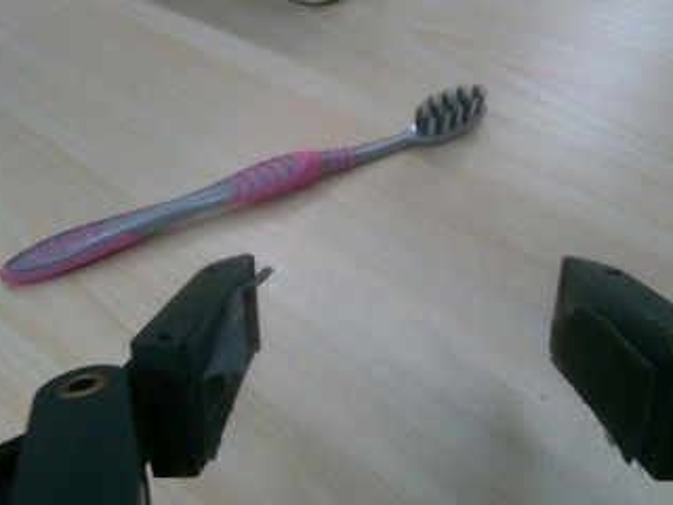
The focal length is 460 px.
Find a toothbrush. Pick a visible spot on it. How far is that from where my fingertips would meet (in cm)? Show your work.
Where the fingertips would meet: pixel (399, 279), depth: about 11.2 cm
Toothbrush: pixel (236, 194), depth: about 16.5 cm
Forward = object depth - fingertip depth = 16.5 - 11.2 = 5.3 cm
Right of the fingertips: about -5.4 cm
Down from the fingertips: about -2.7 cm
Distance = sqrt(forward^2 + right^2 + down^2) = sqrt(5.3^2 + (-5.4)^2 + (-2.7)^2) = 8.0 cm
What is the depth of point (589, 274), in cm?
8.5
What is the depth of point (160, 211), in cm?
16.3
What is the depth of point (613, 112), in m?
0.185
